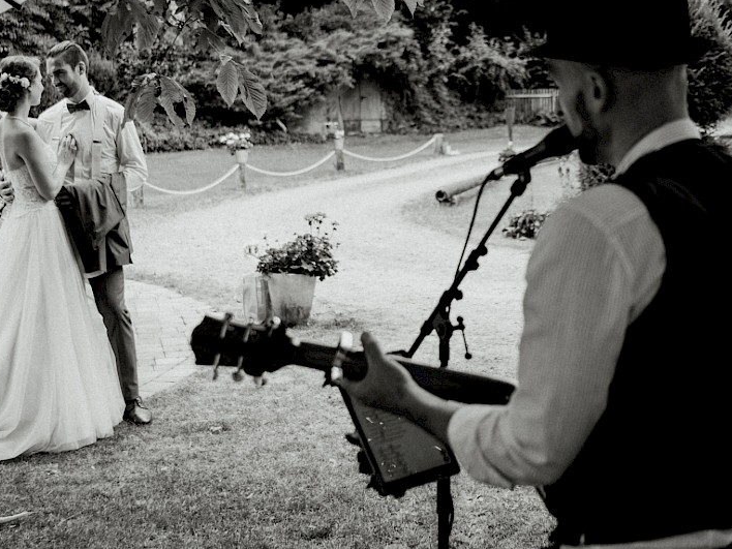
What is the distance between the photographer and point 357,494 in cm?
472

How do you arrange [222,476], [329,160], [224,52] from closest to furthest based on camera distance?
[224,52]
[222,476]
[329,160]

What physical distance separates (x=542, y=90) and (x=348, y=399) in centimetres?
3593

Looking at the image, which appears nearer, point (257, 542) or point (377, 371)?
point (377, 371)

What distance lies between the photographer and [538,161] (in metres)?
2.03

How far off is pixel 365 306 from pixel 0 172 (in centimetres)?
453

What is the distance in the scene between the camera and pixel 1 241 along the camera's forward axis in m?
5.51

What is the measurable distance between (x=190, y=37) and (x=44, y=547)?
7.48 ft

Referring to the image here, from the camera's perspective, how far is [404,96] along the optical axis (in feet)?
112

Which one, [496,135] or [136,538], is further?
[496,135]

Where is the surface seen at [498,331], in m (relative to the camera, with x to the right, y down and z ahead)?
(1.18, 0.50, 8.50)

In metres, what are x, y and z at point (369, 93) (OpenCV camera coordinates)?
(0.13, -6.41, 33.80)

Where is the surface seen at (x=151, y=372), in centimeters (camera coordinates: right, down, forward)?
(-163, 75, 721)

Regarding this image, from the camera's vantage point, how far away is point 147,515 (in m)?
4.51

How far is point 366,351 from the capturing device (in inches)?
66.1

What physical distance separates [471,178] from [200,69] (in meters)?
12.1

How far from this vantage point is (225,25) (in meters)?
3.63

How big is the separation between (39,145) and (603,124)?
4404mm

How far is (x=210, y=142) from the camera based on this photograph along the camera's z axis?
29.4 m

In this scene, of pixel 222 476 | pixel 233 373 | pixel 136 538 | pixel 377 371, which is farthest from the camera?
pixel 222 476

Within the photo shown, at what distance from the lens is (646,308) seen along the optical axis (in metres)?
1.44

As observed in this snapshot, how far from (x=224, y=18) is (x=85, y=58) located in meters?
2.70

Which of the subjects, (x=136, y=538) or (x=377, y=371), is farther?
(x=136, y=538)
